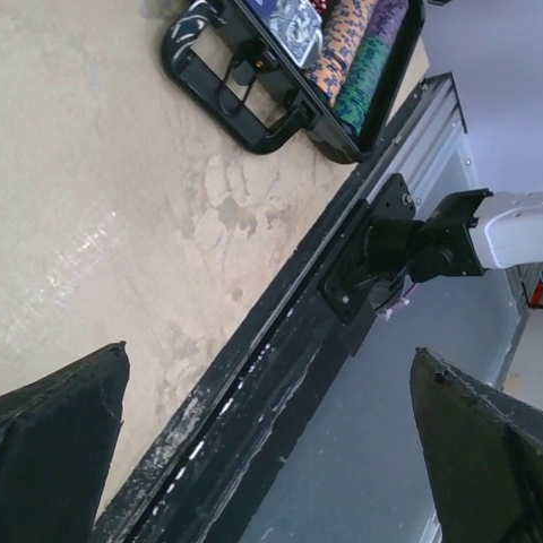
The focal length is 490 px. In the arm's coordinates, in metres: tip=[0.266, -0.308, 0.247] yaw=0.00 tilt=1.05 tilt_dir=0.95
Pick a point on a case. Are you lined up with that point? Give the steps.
Case: at (259, 65)
Spot straight below the gripper: (17, 297)
Gap right in the picture: about 0.169 m
Gap up in the picture: about 0.181 m
Picture right, in the arm's axes = (cos(yaw), sin(yaw)) = (cos(0.00), sin(0.00)) = (1.000, 0.000)
Picture up, in the arm's axes = (-sin(yaw), cos(yaw)) = (0.000, 1.000)
Move = gap right * picture right + gap up * picture up = 0.169 * (1.000, 0.000) + 0.181 * (0.000, 1.000) = (0.169, 0.181) m
Target = tip + move = (0.266, -0.308) + (0.169, 0.181) = (0.435, -0.127) m
Distance to move = sqrt(0.169^2 + 0.181^2) = 0.248 m
Lined up (within 0.02 m)? 0.248 >= 0.02, so no
